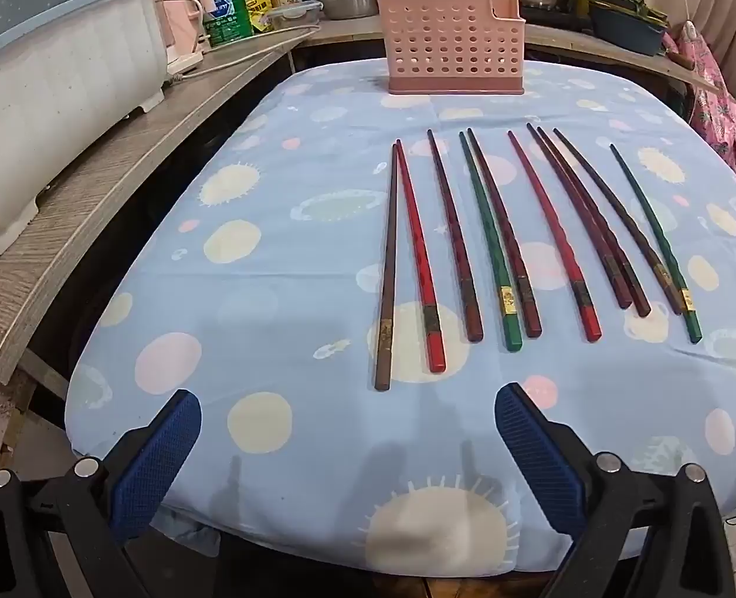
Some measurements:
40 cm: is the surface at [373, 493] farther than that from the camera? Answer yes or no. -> No
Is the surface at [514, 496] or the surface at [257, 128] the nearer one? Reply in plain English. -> The surface at [514, 496].
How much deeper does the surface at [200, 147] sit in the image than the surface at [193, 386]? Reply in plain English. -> The surface at [200, 147] sits 36.9 cm further back.
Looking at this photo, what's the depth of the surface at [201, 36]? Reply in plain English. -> 57.8 cm from the camera.
